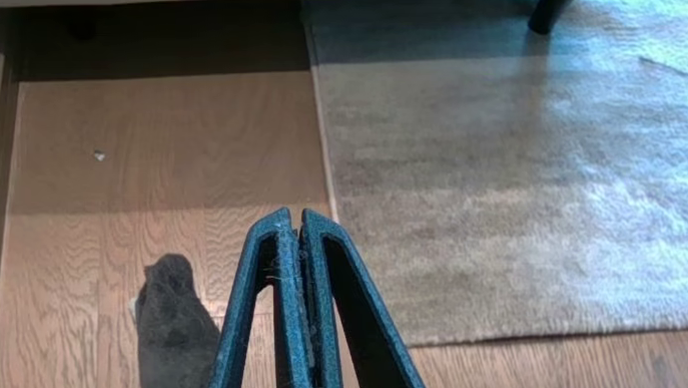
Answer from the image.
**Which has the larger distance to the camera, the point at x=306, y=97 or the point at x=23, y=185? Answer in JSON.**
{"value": "point at x=306, y=97"}

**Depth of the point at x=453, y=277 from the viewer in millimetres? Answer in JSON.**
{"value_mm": 780}

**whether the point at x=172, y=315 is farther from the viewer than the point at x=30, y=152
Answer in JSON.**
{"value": false}

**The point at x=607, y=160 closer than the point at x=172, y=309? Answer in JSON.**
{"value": false}

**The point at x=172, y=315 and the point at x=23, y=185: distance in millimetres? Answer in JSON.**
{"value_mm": 283}

